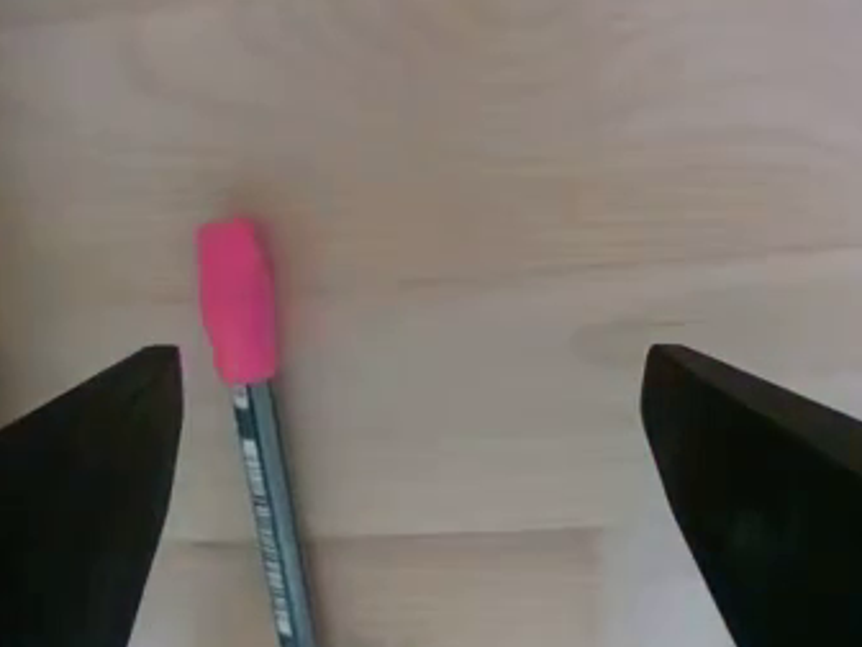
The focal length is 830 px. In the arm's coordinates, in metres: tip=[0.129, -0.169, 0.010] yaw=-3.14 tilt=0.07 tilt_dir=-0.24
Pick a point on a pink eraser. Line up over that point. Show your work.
Pink eraser: pixel (232, 263)
Spot straight below the gripper: (397, 309)
Offset right in the picture ≈ -0.025 m
Offset up in the picture ≈ 0.008 m
Picture right, in the arm's axes = (cos(yaw), sin(yaw)) = (cos(-3.14), sin(-3.14)) = (-1.000, -0.002)
Picture up, in the arm's axes = (-sin(yaw), cos(yaw)) = (0.002, -1.000)
Move = offset right * picture right + offset up * picture up = -0.025 * (-1.000, -0.002) + 0.008 * (0.002, -1.000) = (0.025, -0.008) m
New position = tip + move = (0.129, -0.169) + (0.025, -0.008) = (0.154, -0.177) m
Distance to move = sqrt(0.025^2 + (-0.008)^2) = 0.026 m
Already lined up (within 0.02 m)? 0.026 >= 0.02, so no
